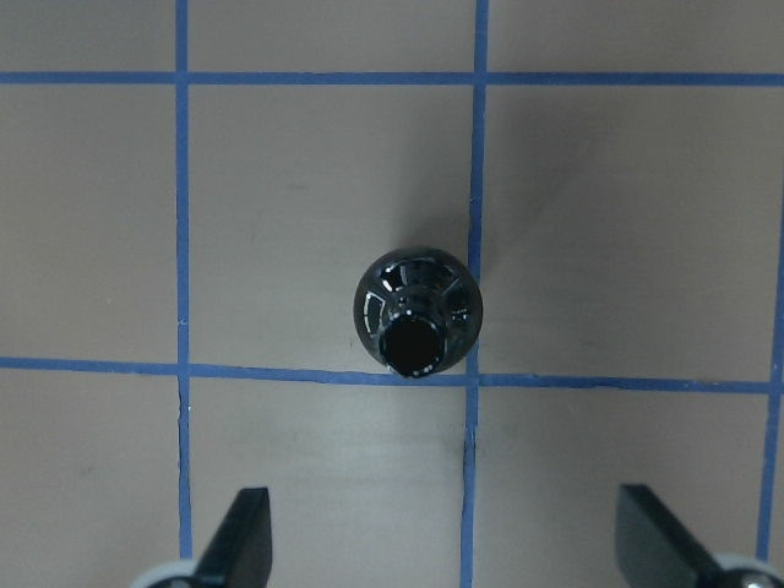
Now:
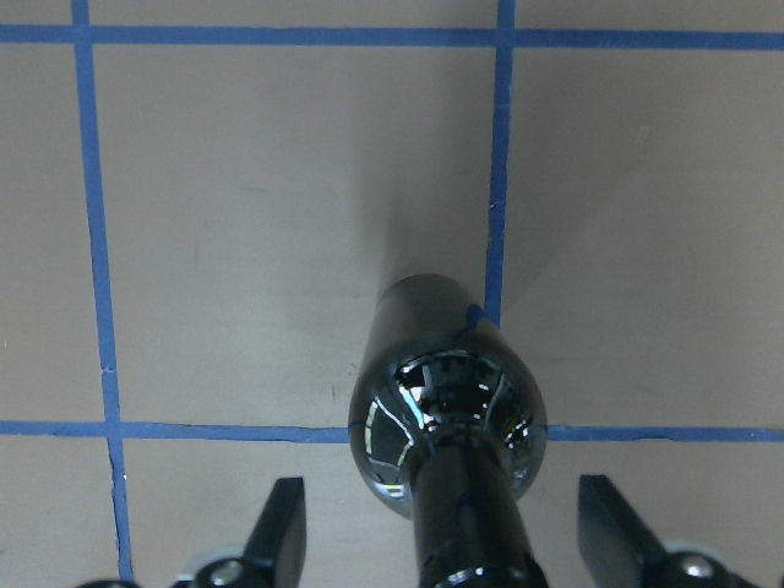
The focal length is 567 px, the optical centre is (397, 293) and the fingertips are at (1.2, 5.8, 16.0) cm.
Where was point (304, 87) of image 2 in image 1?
[335, 114]
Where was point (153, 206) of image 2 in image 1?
[224, 199]
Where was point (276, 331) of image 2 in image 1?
[309, 294]
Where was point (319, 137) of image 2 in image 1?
[344, 149]
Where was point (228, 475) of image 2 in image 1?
[268, 410]
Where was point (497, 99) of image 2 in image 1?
[475, 122]
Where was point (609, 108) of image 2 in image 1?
[558, 128]
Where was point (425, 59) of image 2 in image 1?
[423, 94]
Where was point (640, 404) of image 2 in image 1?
[592, 358]
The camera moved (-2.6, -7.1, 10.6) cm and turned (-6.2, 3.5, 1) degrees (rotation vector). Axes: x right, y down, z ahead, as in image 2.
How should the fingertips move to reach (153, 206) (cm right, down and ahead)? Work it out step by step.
Same point in image 1: (224, 199)
Lens distortion: small
Corrected for the turn = (224, 199) rotated by (6.2, -3.5, -1) degrees = (178, 135)
Parallax in y = 135 - 206 = -71 px
Pixels from centre = 135 - 293 = -158 px
Depth = (focal length × move down - pixels from centre × move ahead) / parallax = (567 × (-7.1) - (-158) × 10.6) / (-71) = (-4025.7 - (-1674.8)) / (-71) = -2350.9 / (-71) = 33.1 cm
Right of the camera = (x - centre x) × depth / focal length = (153 - 397) × 33.1 / 567 = -14.2 cm
Down from the camera = (y - centre y) × depth / focal length = (206 - 293) × 33.1 / 567 = -5.1 cm
From the fingertips = (right, down, depth) - fingertips = (-14.2, -5.1, 33.1) - (1.2, 5.8, 16.0) = (-15.4, -10.9, 17.1) cm
Is that point where the fingertips would close? no
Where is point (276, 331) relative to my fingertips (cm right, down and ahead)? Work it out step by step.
Same point in image 1: (309, 294)
Lens distortion: small
Corrected for the turn = (309, 294) rotated by (6.2, -3.5, -1) degrees = (272, 234)
Parallax in y = 234 - 331 = -97 px
Pixels from centre = 234 - 293 = -59 px
Depth = (focal length × move down - pixels from centre × move ahead) / parallax = (567 × (-7.1) - (-59) × 10.6) / (-97) = (-4025.7 - (-625.4)) / (-97) = -3400.3 / (-97) = 35.1 cm
Right of the camera = (x - centre x) × depth / focal length = (276 - 397) × 35.1 / 567 = -7.5 cm
Down from the camera = (y - centre y) × depth / focal length = (331 - 293) × 35.1 / 567 = 2.4 cm
From the fingertips = (right, down, depth) - fingertips = (-7.5, 2.4, 35.1) - (1.2, 5.8, 16.0) = (-8.7, -3.4, 19.1) cm
Is that point where the fingertips would close? no
